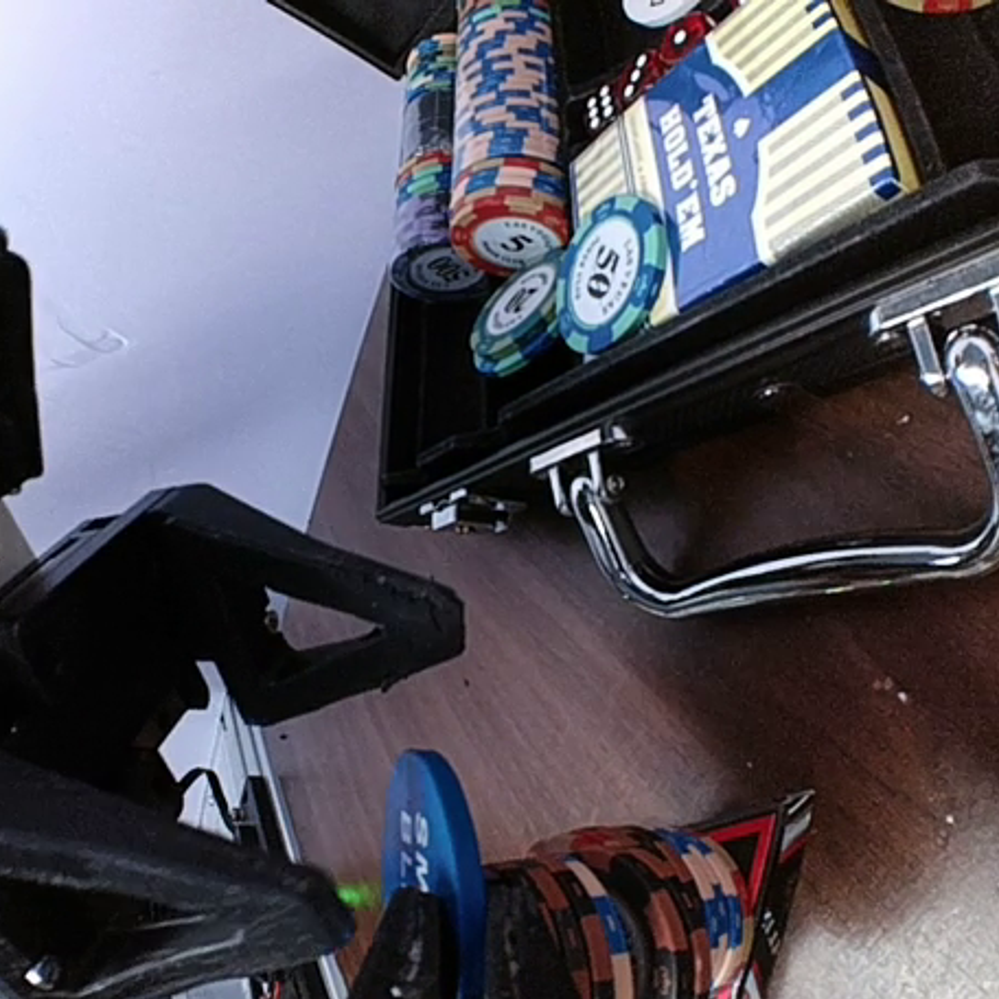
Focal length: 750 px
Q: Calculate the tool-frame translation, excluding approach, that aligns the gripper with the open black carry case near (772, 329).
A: Go 2.0 inches right and 2.8 inches up.
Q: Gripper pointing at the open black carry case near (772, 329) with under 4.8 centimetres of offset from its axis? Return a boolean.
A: False
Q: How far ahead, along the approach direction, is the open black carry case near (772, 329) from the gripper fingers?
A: 2.1 inches along the approach axis.
